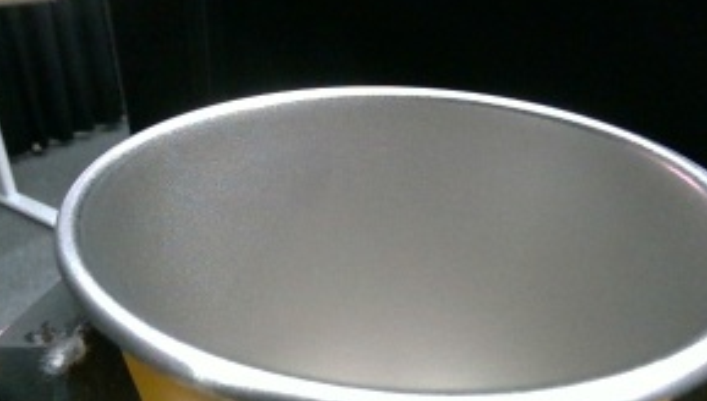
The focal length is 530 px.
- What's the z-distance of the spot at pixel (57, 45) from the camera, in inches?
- About 82.8 inches from the camera.
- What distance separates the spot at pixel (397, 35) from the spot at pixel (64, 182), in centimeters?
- Approximately 140.2 centimeters.
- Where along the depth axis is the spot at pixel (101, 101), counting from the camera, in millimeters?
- Around 2366 millimeters.
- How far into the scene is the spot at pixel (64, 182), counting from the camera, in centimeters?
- 194.5 centimeters.
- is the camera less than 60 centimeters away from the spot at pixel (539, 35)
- No.
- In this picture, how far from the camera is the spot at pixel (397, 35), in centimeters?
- The spot at pixel (397, 35) sits about 129.0 centimeters away.
